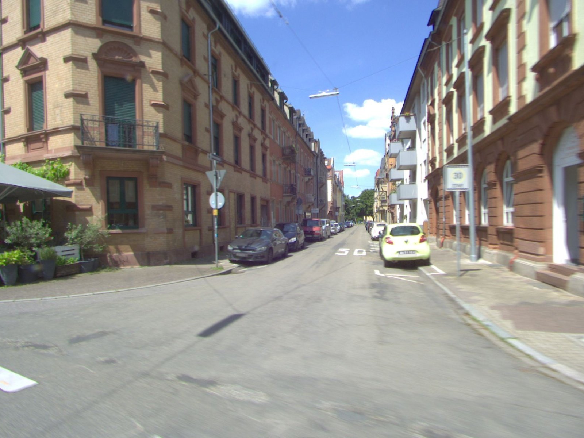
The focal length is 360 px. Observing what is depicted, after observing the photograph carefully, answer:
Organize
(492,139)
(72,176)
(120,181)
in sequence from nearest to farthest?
(492,139) → (72,176) → (120,181)

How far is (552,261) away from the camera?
8.42 metres

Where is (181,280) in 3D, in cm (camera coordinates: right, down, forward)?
(-326, 175, 1075)

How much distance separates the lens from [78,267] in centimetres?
1157

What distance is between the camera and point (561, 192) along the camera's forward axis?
826 centimetres

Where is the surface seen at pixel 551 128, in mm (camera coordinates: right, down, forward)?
(6003, -2022, 8083)

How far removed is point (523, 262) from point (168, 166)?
482 inches

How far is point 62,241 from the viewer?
37.9 feet

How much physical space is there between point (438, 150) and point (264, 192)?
12.9m

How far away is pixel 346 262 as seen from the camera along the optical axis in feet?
46.4

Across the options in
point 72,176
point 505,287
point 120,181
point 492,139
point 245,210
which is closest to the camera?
point 505,287

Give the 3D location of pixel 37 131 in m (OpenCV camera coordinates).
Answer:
(-9.28, -3.05, 13.53)

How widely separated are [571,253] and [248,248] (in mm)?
10341

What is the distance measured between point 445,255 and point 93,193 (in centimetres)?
1400

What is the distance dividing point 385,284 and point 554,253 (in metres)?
4.11

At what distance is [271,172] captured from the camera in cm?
2966

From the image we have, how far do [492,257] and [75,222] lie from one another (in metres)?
14.3

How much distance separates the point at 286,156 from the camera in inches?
1338

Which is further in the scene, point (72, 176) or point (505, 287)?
point (72, 176)

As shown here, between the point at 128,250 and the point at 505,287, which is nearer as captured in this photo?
the point at 505,287

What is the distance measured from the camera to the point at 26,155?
546 inches

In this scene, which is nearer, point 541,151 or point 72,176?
point 541,151

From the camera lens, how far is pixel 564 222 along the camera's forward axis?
819cm
